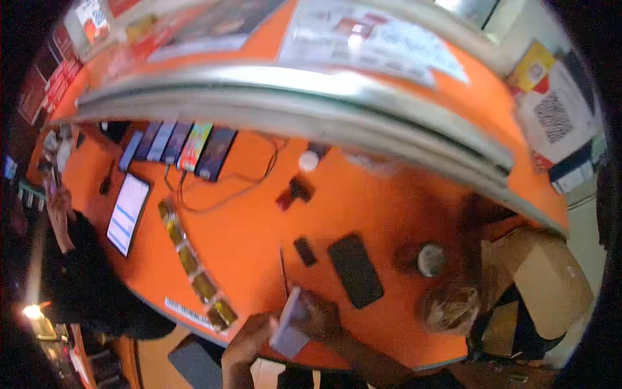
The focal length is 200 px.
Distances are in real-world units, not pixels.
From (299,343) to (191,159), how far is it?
52.5cm

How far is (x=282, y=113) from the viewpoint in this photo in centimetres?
17.3

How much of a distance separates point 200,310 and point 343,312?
0.34m

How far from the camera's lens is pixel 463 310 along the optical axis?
0.876 ft

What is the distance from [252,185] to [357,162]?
0.855ft

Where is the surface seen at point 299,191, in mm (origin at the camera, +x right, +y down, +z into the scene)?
(-21, -17, 466)

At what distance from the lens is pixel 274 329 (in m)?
0.26

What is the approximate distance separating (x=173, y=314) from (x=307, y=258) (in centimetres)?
40.7

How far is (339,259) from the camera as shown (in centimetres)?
43.3

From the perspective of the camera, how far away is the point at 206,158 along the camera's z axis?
480mm

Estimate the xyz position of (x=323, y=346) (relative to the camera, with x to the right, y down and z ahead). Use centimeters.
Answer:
(3.1, 31.1, 33.3)

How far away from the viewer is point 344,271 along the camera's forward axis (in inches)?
16.66

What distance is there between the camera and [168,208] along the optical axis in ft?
1.41

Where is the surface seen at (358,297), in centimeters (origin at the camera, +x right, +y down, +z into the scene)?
(11.0, 21.9, 39.3)

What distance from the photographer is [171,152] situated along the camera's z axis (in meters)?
0.48

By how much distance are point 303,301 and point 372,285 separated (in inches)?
6.24

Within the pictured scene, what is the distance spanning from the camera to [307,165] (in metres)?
0.48
